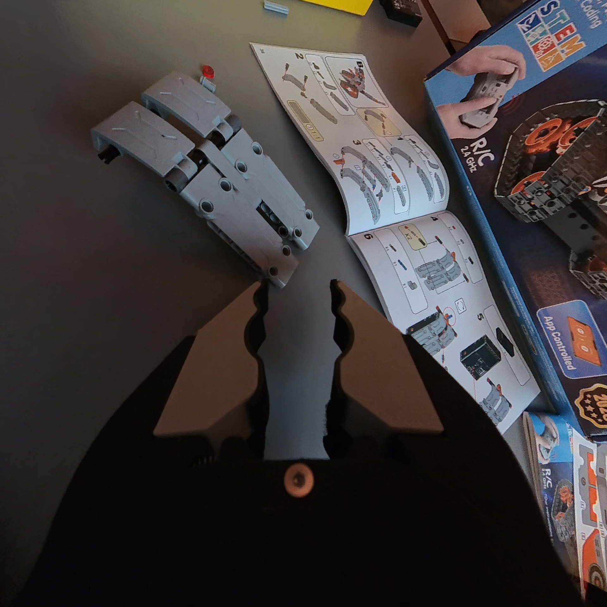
more remote of the small grey bar at column 275, row 7 and the spot at column 425, row 46: the spot at column 425, row 46
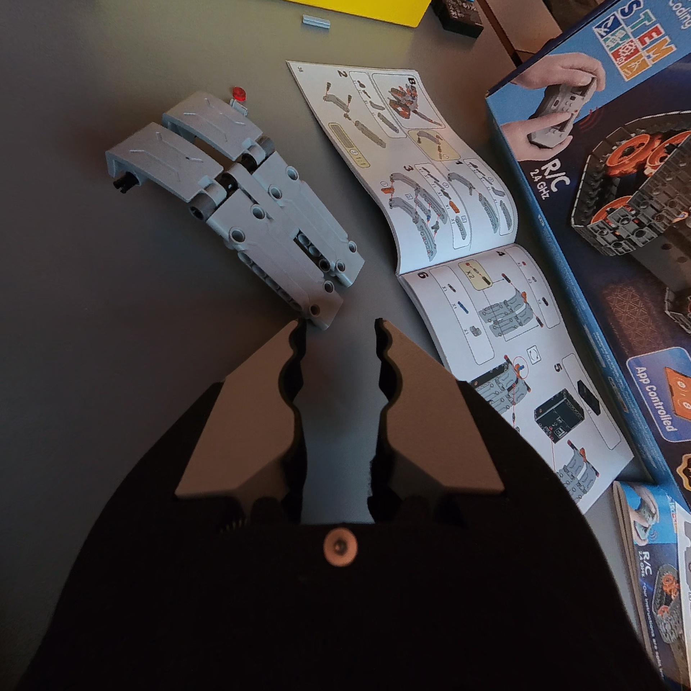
more remote of the blue product box at column 617, row 187 and the grey table at column 112, row 336: the blue product box
